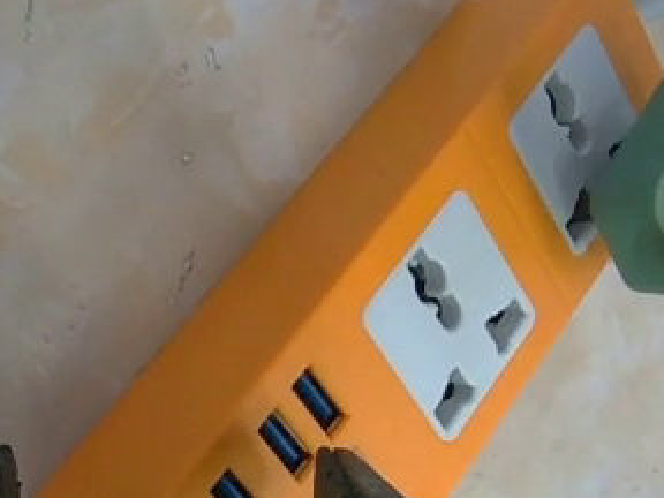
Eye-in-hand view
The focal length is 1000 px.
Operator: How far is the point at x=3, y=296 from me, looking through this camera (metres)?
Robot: The depth is 0.159m.
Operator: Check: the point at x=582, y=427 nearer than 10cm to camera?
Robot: No
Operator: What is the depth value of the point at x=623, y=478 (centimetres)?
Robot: Its depth is about 27.3cm.
